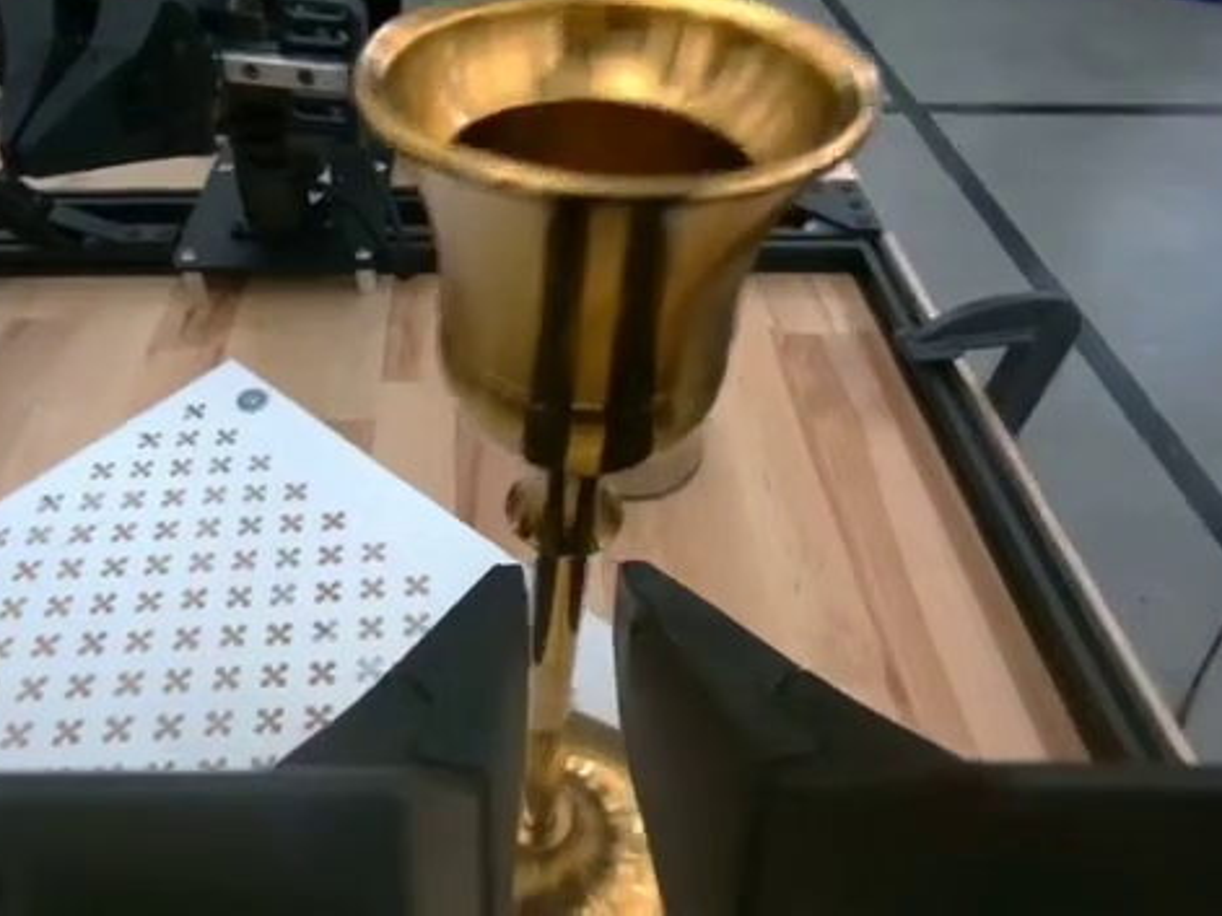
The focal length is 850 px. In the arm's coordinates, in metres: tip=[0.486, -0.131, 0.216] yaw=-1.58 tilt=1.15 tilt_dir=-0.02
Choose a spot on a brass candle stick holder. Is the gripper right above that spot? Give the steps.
Brass candle stick holder: at (616, 216)
Spot straight below the gripper: below the image
Error right in the image ≈ -0.002 m
Error up in the image ≈ -0.010 m, after correcting for the viewing angle (in raw pixels, the point is above the landing spot)
Image right, in the arm's axes = (cos(yaw), sin(yaw)) = (cos(-1.58), sin(-1.58)) = (-0.009, -1.000)
Image up, in the arm's axes = (-sin(yaw), cos(yaw)) = (1.000, -0.009)
Move = error right · image right + error up · image up = -0.002 · (-0.009, -1.000) + (-0.010) · (1.000, -0.009) = (-0.010, 0.002) m
Target = tip + move = (0.486, -0.131) + (-0.010, 0.002) = (0.476, -0.129) m
Length of the move = √((-0.010)² + 0.002²) = 0.010 m
Lined up (within 0.02 m)? 0.010 < 0.02, so yes
